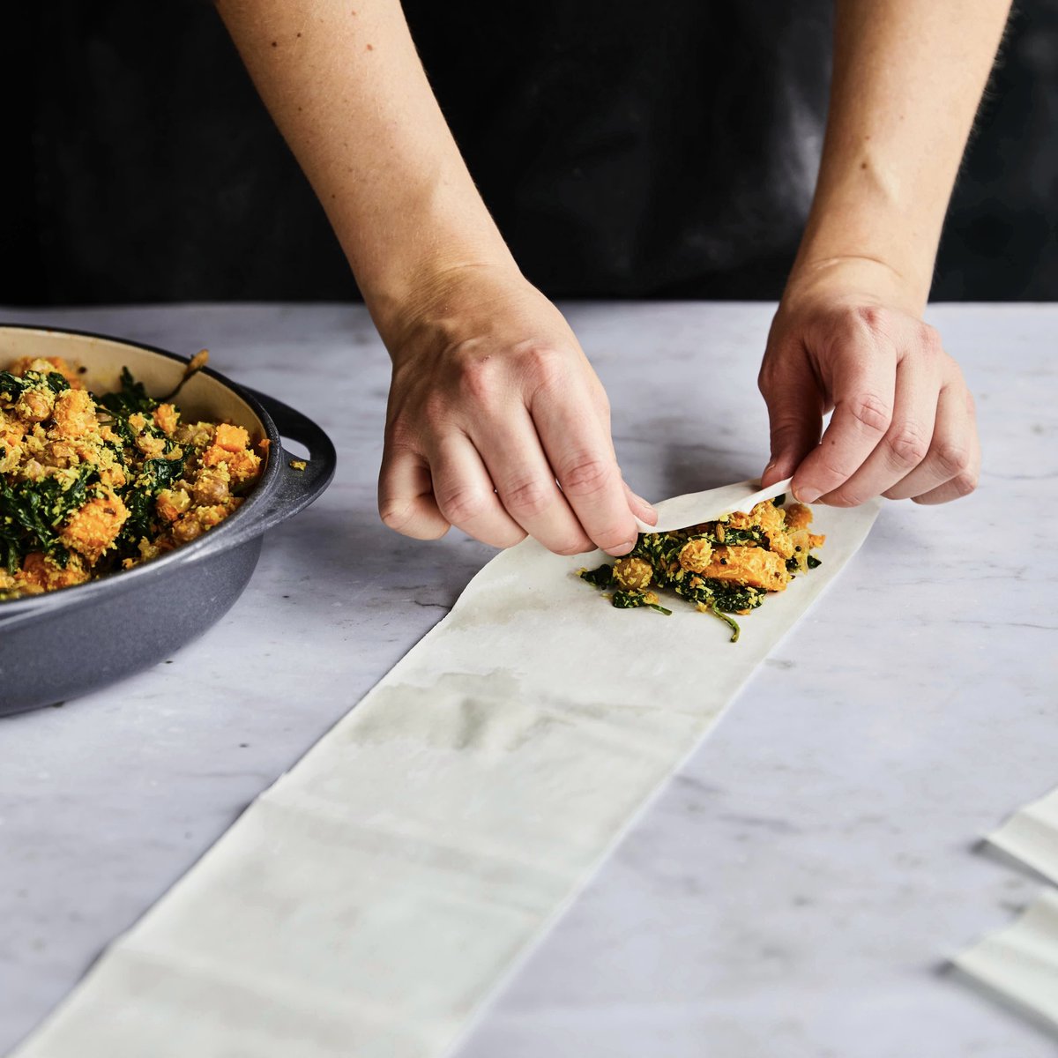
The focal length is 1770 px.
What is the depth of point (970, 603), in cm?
71.6
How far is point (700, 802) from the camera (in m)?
0.62
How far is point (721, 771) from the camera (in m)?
0.63
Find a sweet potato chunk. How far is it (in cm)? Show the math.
Location: (748, 567)
Edge pixels: (710, 562), (788, 575)
Size in the image = √((788 - 710)² + (575 - 562)²) = 79 px
Real size ≈ 3.2 cm
Distance from the camera = focal length · real size / size in the image = 1770 · 3.2 / 79 = 71.7 cm
